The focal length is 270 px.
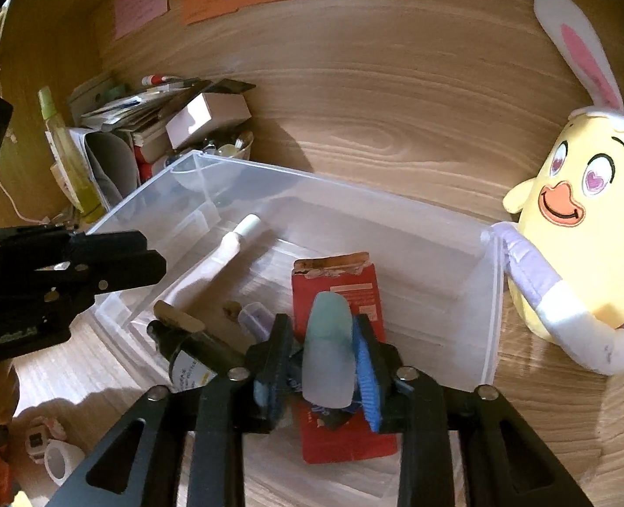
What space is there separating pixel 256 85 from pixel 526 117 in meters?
0.28

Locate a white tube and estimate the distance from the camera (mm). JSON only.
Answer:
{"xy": [231, 245], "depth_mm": 211}

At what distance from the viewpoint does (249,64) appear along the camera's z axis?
243 millimetres

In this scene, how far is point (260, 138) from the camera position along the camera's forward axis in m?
0.31

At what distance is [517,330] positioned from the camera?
161mm

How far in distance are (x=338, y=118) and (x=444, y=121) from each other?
0.354 feet

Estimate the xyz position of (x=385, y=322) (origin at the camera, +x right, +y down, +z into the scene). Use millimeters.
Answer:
(51, 49, 180)

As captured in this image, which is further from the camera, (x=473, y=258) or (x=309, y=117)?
(x=309, y=117)

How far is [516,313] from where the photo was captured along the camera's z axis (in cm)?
17.1

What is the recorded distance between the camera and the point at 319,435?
0.13 meters

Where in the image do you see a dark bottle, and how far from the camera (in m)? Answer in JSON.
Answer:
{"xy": [193, 350], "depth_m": 0.126}

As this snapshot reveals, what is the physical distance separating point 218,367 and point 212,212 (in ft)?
0.58

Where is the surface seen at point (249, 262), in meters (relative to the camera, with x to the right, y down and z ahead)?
(-0.054, 0.008, 0.226)

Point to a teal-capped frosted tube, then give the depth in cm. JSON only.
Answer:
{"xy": [328, 350], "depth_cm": 10.8}

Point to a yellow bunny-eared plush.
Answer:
[586,228]

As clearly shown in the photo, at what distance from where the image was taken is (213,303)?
7.82 inches

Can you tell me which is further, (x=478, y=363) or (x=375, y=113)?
(x=375, y=113)

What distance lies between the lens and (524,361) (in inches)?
5.60

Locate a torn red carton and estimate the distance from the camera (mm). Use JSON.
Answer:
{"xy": [346, 280], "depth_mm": 168}

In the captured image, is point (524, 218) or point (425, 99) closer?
point (524, 218)

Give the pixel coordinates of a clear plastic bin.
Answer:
(325, 180)

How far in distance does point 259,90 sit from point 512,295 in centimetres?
32.0

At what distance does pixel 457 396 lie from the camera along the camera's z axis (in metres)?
0.07
